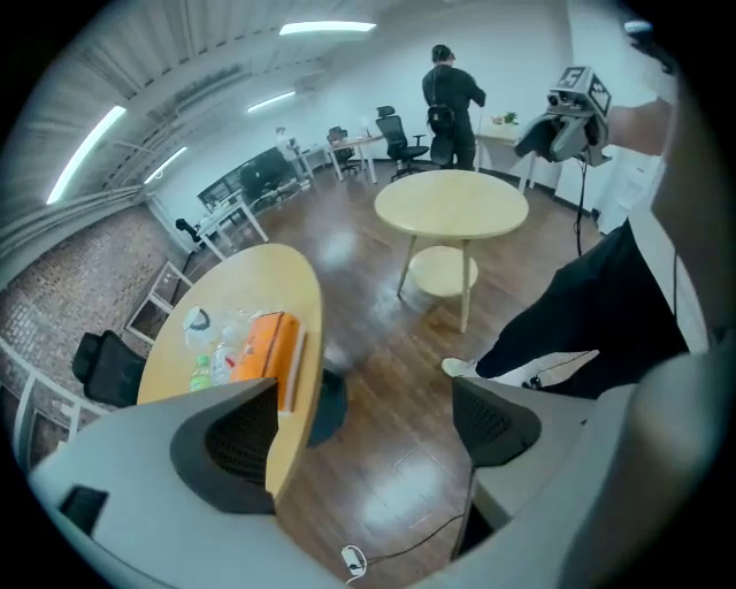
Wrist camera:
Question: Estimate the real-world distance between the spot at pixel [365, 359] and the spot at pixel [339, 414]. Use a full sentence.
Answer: The vector from the spot at pixel [365, 359] to the spot at pixel [339, 414] has a length of 35.0cm.

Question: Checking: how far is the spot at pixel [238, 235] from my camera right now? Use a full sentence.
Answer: From the lens, the spot at pixel [238, 235] is about 327.8cm away.

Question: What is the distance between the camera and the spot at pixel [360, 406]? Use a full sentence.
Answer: Looking through the camera, the spot at pixel [360, 406] is about 85.2cm away.

